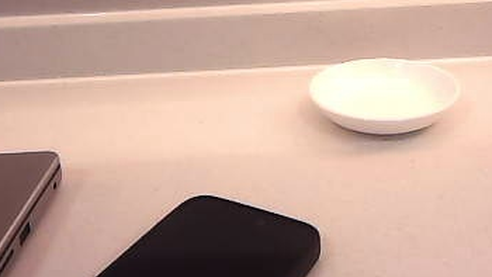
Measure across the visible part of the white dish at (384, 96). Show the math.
True size ~ 9.8 cm
Opposite edges: (311, 96), (457, 96)
Apparent size = 457 - 311 = 146 px
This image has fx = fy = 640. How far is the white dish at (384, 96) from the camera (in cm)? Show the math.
Distance from the camera = focal length * true size / apparent size = 640 * 9.8 / 146 = 43.0 cm
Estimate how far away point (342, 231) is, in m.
0.327
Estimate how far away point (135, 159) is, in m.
0.408
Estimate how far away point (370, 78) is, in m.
0.479
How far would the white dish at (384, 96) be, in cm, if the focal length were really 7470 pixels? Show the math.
Distance from the camera = focal length * true size / apparent size = 7470 * 9.8 / 146 = 501.4 cm
